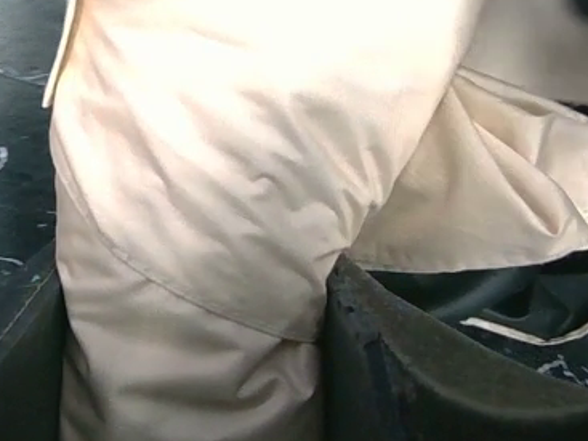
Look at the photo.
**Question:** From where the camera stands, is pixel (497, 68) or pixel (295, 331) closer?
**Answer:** pixel (295, 331)

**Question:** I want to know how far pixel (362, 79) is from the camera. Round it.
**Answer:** 4 in

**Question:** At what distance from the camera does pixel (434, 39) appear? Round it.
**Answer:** 4 in

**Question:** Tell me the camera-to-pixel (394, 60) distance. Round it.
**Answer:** 4 in

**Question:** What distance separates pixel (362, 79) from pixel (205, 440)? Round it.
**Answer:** 2 in

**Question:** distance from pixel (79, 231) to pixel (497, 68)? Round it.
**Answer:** 4 in

